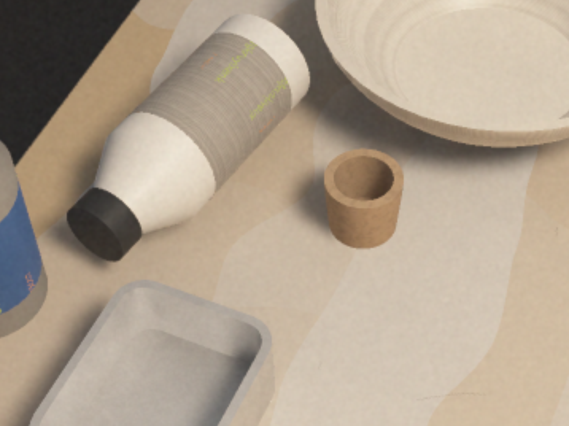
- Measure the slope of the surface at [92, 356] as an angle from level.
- 89 degrees
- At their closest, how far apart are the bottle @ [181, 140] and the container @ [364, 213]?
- 3.8 cm
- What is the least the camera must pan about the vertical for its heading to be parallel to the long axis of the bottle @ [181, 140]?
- 36 degrees
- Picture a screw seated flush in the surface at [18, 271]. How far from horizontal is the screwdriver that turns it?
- 0 degrees
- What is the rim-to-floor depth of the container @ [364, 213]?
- 2.5 cm
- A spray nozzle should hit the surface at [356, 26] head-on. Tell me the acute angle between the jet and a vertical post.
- 49 degrees
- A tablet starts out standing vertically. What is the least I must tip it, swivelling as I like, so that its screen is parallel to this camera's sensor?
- 50 degrees
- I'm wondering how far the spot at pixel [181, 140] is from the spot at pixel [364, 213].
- 8.2 cm
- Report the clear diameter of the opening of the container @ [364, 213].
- 2.6 cm
